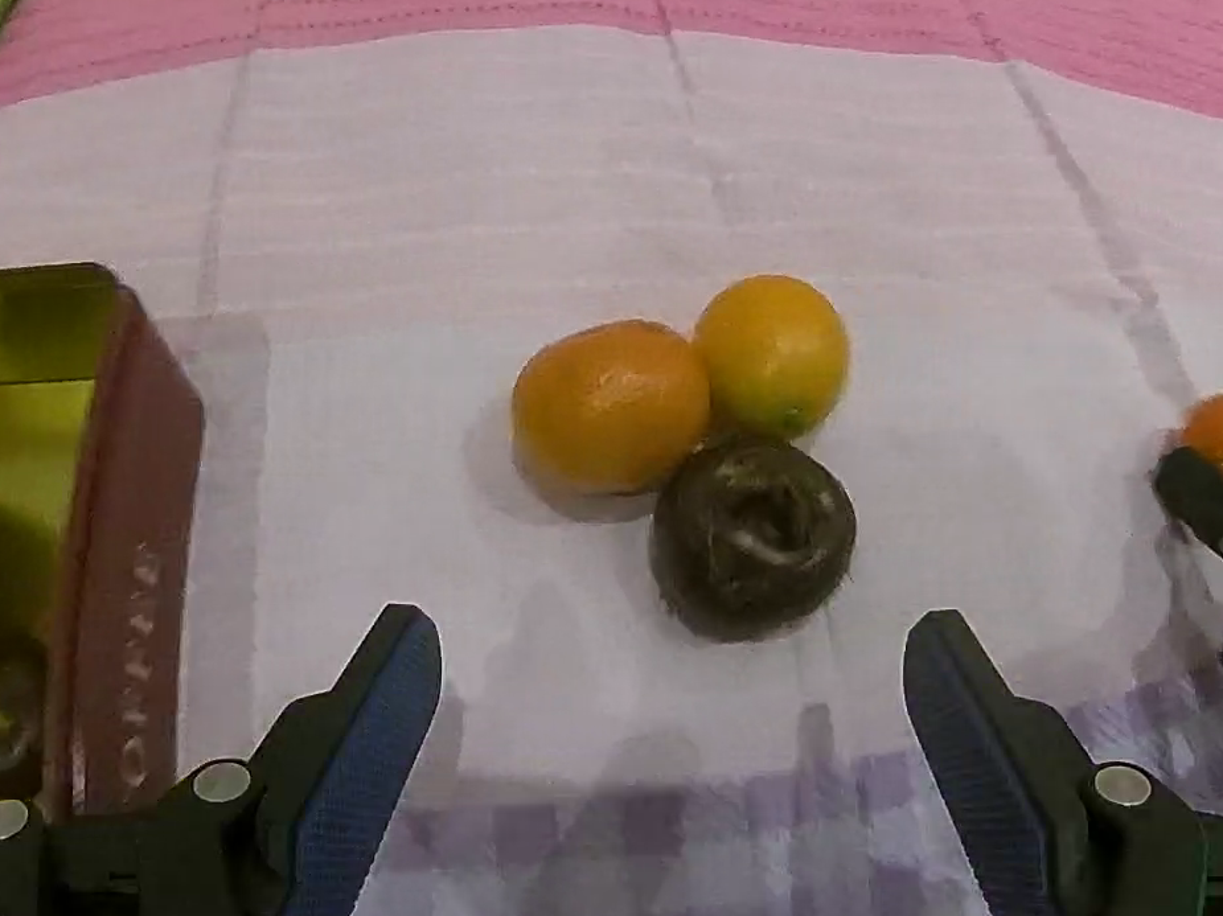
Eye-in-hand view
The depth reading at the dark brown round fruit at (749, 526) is 160 mm.
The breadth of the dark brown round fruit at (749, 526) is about 44 mm.
